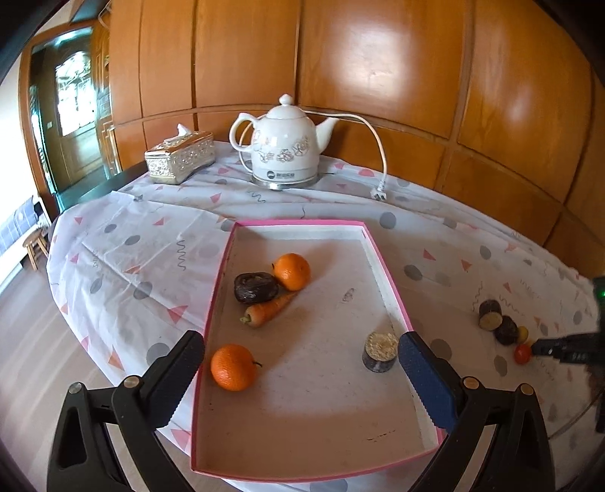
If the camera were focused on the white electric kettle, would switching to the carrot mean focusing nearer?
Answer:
yes
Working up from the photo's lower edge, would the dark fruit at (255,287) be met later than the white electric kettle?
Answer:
no
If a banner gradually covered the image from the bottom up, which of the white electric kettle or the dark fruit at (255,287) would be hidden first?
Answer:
the dark fruit
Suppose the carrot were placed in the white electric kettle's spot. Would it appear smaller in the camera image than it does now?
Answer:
yes
